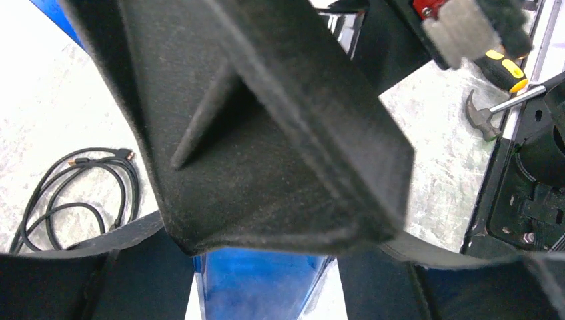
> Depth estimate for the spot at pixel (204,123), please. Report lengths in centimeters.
5.3 centimeters
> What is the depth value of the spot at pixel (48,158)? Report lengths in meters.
0.437 meters
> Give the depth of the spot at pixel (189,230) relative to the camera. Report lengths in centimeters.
7.8 centimeters
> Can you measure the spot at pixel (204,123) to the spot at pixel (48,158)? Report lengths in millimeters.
516 millimeters
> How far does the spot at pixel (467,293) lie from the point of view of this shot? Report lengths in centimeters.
4.3 centimeters
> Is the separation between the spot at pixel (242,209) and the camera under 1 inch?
no
